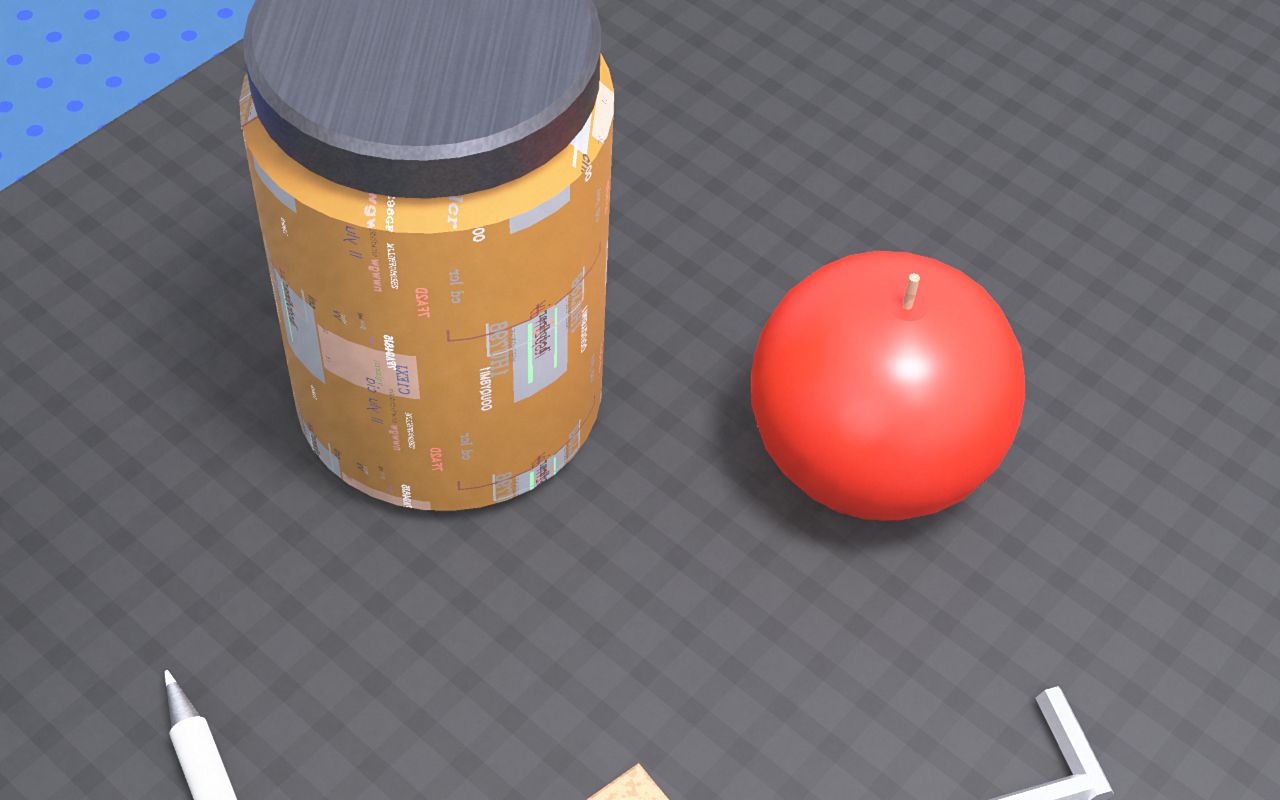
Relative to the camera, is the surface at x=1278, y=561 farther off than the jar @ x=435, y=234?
Yes.

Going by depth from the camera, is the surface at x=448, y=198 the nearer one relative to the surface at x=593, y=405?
Yes.

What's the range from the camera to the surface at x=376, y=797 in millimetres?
400

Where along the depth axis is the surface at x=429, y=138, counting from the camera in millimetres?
346

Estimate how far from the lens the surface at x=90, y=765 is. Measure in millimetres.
402

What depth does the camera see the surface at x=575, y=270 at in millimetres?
393

